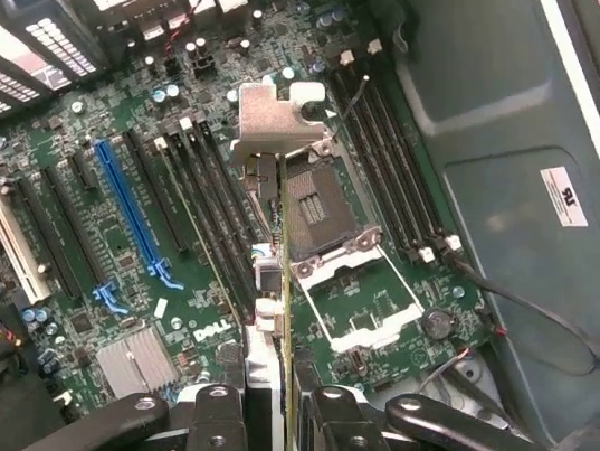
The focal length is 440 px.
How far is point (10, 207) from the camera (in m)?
0.302
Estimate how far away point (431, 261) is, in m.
0.316
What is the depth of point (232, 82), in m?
0.304
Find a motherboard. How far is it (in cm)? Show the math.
Position in the image: (114, 222)
Opposite edges: (22, 318), (419, 135)
Size in the image = √((419 - 22)² + (318 - 135)²) = 437 px
Actual size ≈ 30.5 cm
Depth = focal length · actual size / size in the image = 440 · 30.5 / 437 = 30.7 cm
